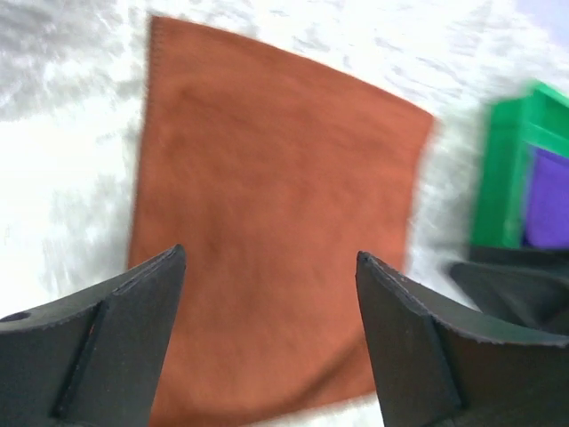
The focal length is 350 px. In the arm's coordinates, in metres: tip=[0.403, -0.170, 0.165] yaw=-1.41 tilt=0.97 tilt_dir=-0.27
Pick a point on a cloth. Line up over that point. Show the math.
Cloth: pixel (277, 165)
Spot straight below the gripper: (180, 231)
Error right in the picture ≈ 0.083 m
Error up in the picture ≈ 0.057 m
Picture right, in the arm's axes = (cos(yaw), sin(yaw)) = (cos(-1.41), sin(-1.41)) = (0.160, -0.987)
Picture up, in the arm's axes = (-sin(yaw), cos(yaw)) = (0.987, 0.160)
Move = error right × picture right + error up × picture up = 0.083 × (0.160, -0.987) + 0.057 × (0.987, 0.160) = (0.070, -0.073) m
Goal = tip + move = (0.403, -0.170) + (0.070, -0.073) = (0.473, -0.243) m
Distance to move = √(0.070² + (-0.073)²) = 0.101 m
Already lined up (within 0.02 m)? 0.101 ≥ 0.02, so no
